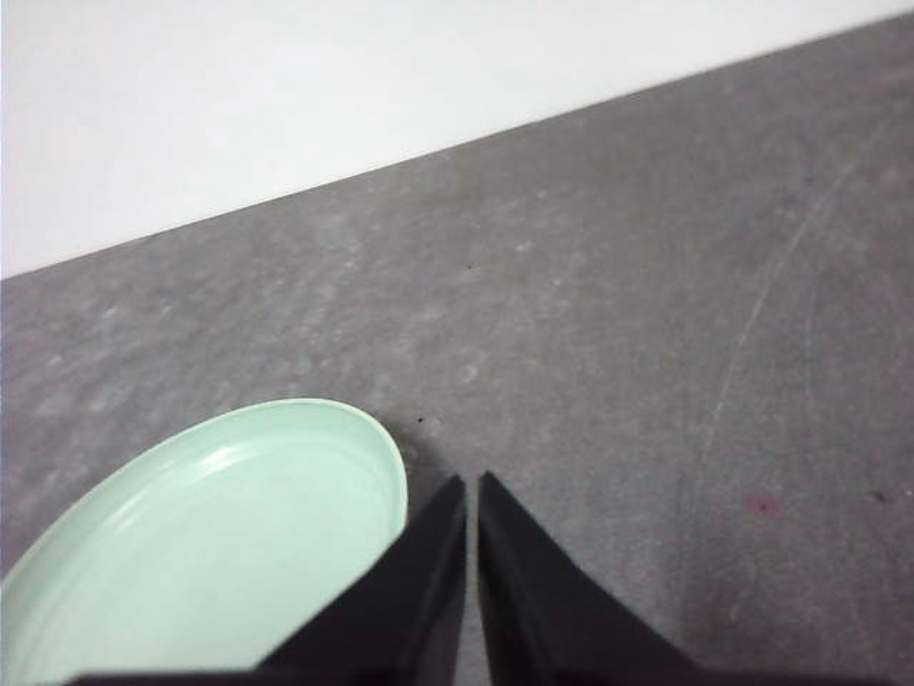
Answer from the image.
The end effector points straight at the green plate seen at column 200, row 550 after shifting 0.129 m to the left and 0.134 m down.
The green plate seen at column 200, row 550 lies ahead of the gripper tips, along the gripper axis, by 0.150 m.
